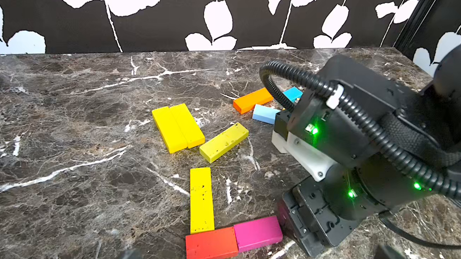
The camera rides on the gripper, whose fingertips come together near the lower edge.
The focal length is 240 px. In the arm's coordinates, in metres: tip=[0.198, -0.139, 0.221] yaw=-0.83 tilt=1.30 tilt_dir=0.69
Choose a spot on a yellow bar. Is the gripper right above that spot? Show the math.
Yellow bar: at (202, 218)
Where the gripper would land: below the picture
Gap right in the picture ≈ -0.036 m
Gap up in the picture ≈ 0.112 m
Picture right, in the arm's axes = (cos(yaw), sin(yaw)) = (cos(-0.83), sin(-0.83)) = (0.675, -0.738)
Picture up, in the arm's axes = (-sin(yaw), cos(yaw)) = (0.738, 0.675)
Move = gap right × picture right + gap up × picture up = -0.036 × (0.675, -0.738) + 0.112 × (0.738, 0.675) = (0.058, 0.102) m
Goal = tip + move = (0.198, -0.139) + (0.058, 0.102) = (0.256, -0.037) m
Distance to move = √(0.058² + 0.102²) = 0.117 m
Lined up (within 0.02 m)? 0.117 ≥ 0.02, so no
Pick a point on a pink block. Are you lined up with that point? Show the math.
Pink block: at (258, 232)
Where the gripper would land: below the picture
Gap right in the picture ≈ 0.037 m
Gap up in the picture ≈ 0.099 m
Picture right, in the arm's axes = (cos(yaw), sin(yaw)) = (cos(-0.83), sin(-0.83)) = (0.675, -0.738)
Picture up, in the arm's axes = (-sin(yaw), cos(yaw)) = (0.738, 0.675)
Move = gap right × picture right + gap up × picture up = 0.037 × (0.675, -0.738) + 0.099 × (0.738, 0.675) = (0.098, 0.040) m
Goal = tip + move = (0.198, -0.139) + (0.098, 0.040) = (0.296, -0.099) m
Distance to move = √(0.098² + 0.040²) = 0.106 m
Lined up (within 0.02 m)? 0.106 ≥ 0.02, so no
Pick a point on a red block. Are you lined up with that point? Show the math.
Red block: at (211, 246)
Where the gripper would land: below the picture
Gap right in the picture ≈ -0.019 m
Gap up in the picture ≈ 0.080 m
Picture right, in the arm's axes = (cos(yaw), sin(yaw)) = (cos(-0.83), sin(-0.83)) = (0.675, -0.738)
Picture up, in the arm's axes = (-sin(yaw), cos(yaw)) = (0.738, 0.675)
Move = gap right × picture right + gap up × picture up = -0.019 × (0.675, -0.738) + 0.080 × (0.738, 0.675) = (0.046, 0.068) m
Goal = tip + move = (0.198, -0.139) + (0.046, 0.068) = (0.244, -0.071) m
Distance to move = √(0.046² + 0.068²) = 0.082 m
Lined up (within 0.02 m)? 0.082 ≥ 0.02, so no
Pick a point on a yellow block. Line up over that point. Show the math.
Yellow block: at (235, 134)
Where the gripper would land: below the picture
Gap right in the picture ≈ 0.000 m
Gap up in the picture ≈ 0.259 m
Picture right, in the arm's axes = (cos(yaw), sin(yaw)) = (cos(-0.83), sin(-0.83)) = (0.675, -0.738)
Picture up, in the arm's axes = (-sin(yaw), cos(yaw)) = (0.738, 0.675)
Move = gap right × picture right + gap up × picture up = 0.000 × (0.675, -0.738) + 0.259 × (0.738, 0.675) = (0.191, 0.175) m
Goal = tip + move = (0.198, -0.139) + (0.191, 0.175) = (0.389, 0.036) m
Distance to move = √(0.191² + 0.175²) = 0.259 m
Lined up to begin with (within 0.02 m)? 0.259 ≥ 0.02, so no
